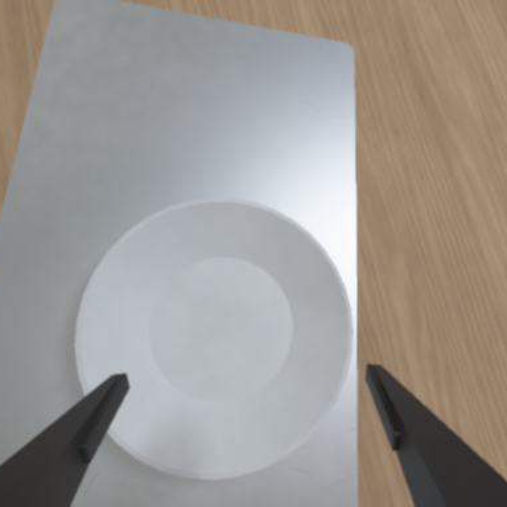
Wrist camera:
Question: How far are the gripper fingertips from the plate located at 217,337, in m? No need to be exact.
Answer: approximately 0.12 m

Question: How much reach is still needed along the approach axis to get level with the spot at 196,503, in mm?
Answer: approximately 51 mm

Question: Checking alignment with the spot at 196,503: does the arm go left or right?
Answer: left

